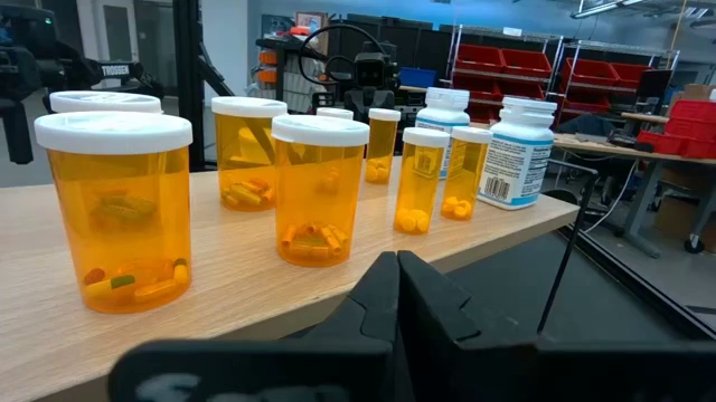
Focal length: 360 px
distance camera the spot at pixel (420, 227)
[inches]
8.6 inches
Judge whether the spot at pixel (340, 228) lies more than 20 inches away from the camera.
no
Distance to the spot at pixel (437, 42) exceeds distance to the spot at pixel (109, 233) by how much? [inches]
167.7 inches
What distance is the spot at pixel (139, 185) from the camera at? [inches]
4.6 inches
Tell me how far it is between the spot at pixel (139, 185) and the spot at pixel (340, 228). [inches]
3.4 inches
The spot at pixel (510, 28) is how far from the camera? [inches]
173.8 inches
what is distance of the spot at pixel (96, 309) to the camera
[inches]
5.0 inches
